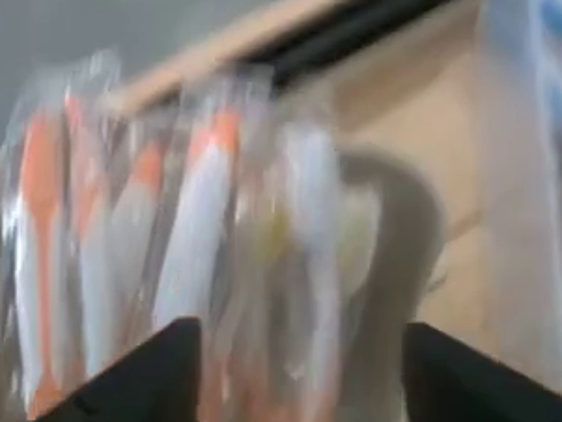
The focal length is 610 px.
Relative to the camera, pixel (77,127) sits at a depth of 17 cm.
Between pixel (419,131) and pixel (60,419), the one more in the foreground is pixel (60,419).
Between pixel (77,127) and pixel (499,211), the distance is 18 cm.
